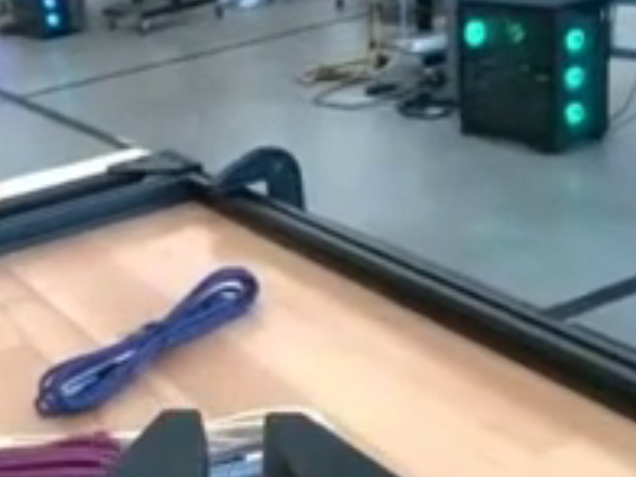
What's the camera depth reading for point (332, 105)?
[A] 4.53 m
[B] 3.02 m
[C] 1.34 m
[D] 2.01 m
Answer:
A
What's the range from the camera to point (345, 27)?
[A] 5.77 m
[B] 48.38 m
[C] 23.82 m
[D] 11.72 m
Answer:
A
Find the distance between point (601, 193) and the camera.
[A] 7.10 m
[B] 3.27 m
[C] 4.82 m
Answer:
B
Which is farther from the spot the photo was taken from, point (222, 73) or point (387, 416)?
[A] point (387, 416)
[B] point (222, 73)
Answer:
B
